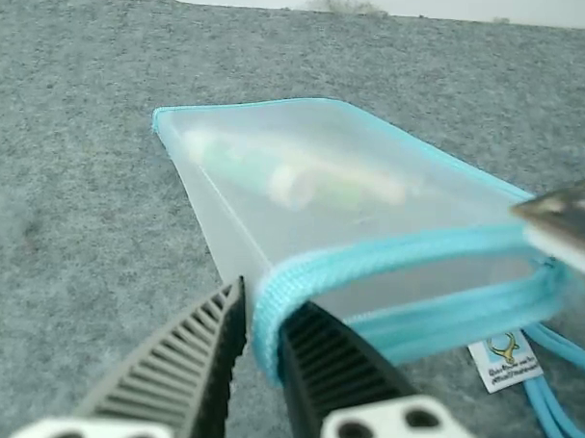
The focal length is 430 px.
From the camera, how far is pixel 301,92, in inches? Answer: Maybe 12.8 in.
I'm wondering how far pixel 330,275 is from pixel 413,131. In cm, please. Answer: Close to 22.4 cm.
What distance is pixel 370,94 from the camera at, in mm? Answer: It's roughly 329 mm from the lens.
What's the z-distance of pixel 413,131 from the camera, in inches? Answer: Depth: 12.0 in.
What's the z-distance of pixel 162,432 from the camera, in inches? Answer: Looks like 2.8 in.
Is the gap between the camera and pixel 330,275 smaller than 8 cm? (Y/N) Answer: N
